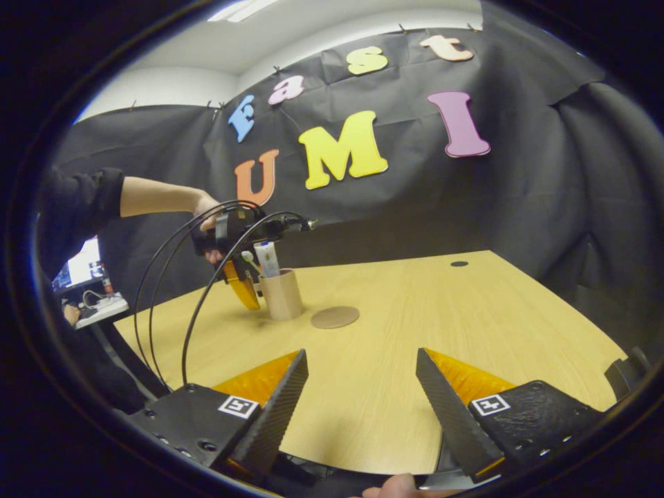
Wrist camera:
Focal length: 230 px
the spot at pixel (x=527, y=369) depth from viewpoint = 0.119 m
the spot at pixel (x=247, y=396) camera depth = 0.082 m
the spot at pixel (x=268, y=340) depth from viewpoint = 0.323 m
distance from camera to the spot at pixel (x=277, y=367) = 0.119 m
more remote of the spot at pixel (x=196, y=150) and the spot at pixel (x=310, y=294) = the spot at pixel (x=196, y=150)
